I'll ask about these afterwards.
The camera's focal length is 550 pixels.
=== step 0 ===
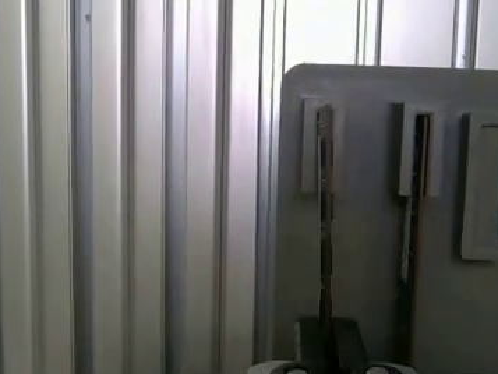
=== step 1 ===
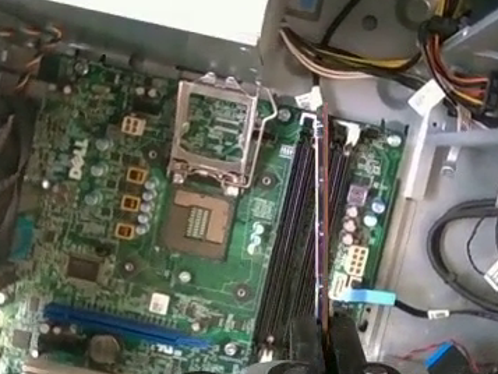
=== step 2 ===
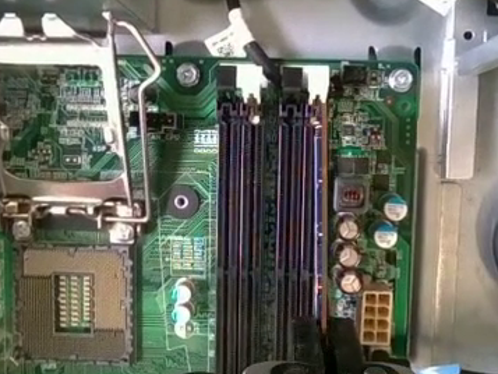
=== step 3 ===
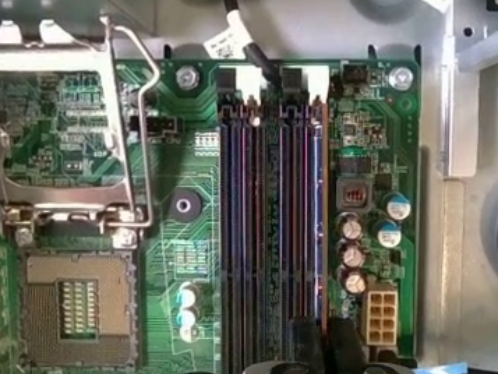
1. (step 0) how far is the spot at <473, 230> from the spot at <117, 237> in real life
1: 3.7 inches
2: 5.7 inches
2
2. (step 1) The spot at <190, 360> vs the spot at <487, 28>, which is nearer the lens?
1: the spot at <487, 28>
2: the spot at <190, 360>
1
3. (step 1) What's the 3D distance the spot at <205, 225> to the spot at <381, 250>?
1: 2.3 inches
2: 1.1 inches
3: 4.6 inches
3
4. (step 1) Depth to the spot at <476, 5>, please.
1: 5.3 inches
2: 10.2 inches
2
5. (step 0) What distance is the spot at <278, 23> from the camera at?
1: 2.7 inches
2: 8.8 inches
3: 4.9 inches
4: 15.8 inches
2
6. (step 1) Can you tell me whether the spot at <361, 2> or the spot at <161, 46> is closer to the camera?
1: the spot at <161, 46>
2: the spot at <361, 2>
1
